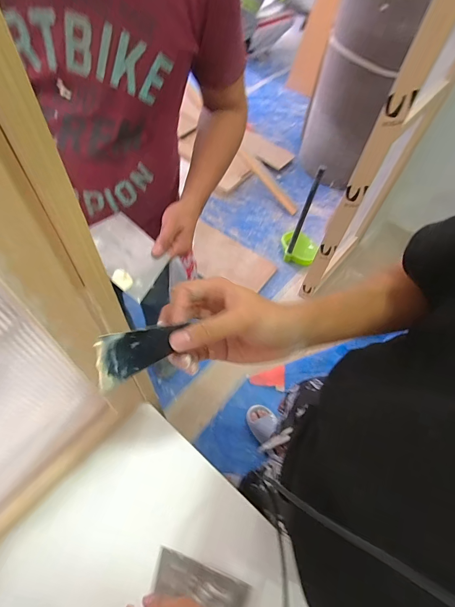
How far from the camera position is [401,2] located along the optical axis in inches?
56.99

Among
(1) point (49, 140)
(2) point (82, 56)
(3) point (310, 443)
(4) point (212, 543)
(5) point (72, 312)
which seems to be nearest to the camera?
(1) point (49, 140)

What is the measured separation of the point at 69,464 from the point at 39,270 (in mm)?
482

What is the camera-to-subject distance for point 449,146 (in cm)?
149.3

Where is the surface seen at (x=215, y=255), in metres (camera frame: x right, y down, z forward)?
(-0.066, -0.264, 1.828)

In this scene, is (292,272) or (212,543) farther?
(292,272)

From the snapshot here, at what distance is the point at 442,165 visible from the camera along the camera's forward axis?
1.572 metres

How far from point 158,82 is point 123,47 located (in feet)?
0.203

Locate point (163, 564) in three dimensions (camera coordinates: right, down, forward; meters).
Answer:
(-0.098, 0.401, 0.511)

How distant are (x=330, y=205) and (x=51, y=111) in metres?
1.914

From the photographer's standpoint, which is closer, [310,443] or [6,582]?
[310,443]

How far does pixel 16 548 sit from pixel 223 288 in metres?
0.577

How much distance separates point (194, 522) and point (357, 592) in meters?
0.310

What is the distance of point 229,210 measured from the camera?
2129 mm

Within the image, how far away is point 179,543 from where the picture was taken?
0.532 meters

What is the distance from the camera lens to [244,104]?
0.637m

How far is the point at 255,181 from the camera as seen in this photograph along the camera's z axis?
6.938ft

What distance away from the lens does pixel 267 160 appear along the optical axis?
229.3cm

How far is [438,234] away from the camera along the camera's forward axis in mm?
347

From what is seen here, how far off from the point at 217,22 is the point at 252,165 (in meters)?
1.693

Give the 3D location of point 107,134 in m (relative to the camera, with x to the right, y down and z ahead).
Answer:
(-0.191, -0.269, 0.529)

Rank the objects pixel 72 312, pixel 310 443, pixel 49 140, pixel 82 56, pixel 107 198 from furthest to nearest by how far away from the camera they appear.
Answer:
pixel 107 198, pixel 82 56, pixel 310 443, pixel 72 312, pixel 49 140
